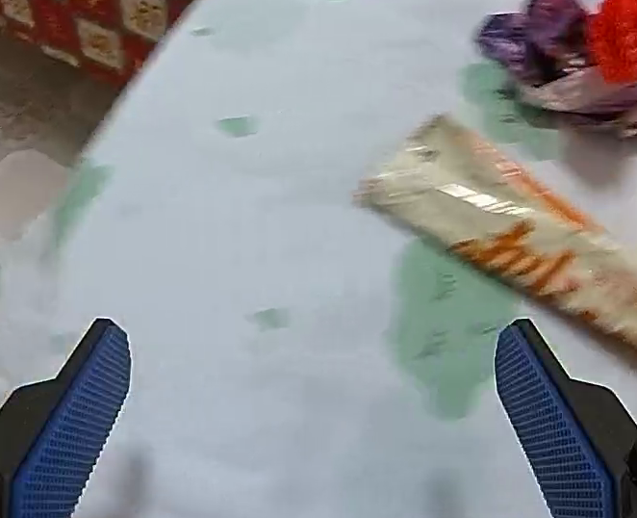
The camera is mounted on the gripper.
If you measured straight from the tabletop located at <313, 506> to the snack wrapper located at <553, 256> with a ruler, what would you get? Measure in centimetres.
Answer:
11
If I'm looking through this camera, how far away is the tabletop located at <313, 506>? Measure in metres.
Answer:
0.15
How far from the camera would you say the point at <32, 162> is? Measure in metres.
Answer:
0.94
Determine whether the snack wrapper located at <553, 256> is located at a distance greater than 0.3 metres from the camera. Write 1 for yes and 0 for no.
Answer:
0
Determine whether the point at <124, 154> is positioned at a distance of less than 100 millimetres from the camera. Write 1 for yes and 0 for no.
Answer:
0
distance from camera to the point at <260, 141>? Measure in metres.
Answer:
0.21
